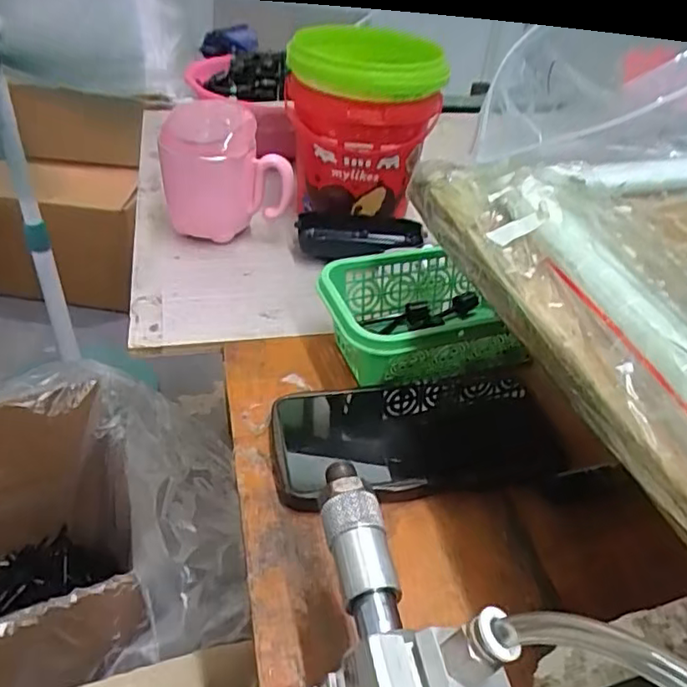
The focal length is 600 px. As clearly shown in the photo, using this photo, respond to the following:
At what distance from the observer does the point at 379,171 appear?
1.671ft

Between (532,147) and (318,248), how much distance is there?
0.195 m

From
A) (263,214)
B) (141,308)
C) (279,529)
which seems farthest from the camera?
(263,214)

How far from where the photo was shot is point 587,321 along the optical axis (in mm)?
230

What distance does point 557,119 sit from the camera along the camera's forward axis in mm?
575

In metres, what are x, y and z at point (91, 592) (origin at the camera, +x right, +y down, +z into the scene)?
(-0.223, 0.221, 0.529)

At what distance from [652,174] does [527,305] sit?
0.150m

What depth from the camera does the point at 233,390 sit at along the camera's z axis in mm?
385

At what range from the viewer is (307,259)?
51.9 centimetres

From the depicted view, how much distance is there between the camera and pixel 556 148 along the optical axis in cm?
42.3

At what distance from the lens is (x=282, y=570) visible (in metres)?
0.292

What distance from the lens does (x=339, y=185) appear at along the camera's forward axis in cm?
51.2

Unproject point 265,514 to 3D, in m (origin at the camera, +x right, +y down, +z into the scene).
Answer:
(-0.041, 0.090, 0.315)

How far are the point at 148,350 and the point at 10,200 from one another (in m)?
1.270

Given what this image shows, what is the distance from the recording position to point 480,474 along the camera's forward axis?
12.99 inches

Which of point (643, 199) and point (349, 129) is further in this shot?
point (349, 129)

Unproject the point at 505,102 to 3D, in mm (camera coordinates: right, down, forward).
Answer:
(130, -193, 479)

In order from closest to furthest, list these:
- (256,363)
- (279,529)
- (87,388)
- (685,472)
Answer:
(685,472)
(279,529)
(256,363)
(87,388)

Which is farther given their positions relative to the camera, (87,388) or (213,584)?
(87,388)

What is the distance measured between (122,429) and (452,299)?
0.439 m

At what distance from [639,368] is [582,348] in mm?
23

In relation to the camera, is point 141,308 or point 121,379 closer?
point 141,308

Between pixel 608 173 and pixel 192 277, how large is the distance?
0.315 metres
